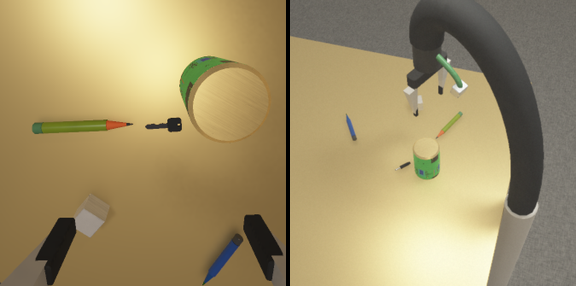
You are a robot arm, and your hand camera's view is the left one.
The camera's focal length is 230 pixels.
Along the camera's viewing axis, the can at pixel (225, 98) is one hundred ninety-three millimetres out.
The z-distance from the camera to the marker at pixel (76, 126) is three hundred eighteen millimetres.
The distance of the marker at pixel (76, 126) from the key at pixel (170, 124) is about one hundred twenty-five millimetres.
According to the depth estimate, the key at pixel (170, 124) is three hundred nineteen millimetres from the camera.
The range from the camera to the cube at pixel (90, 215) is three hundred forty-eight millimetres.
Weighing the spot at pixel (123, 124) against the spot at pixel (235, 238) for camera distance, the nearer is the spot at pixel (123, 124).
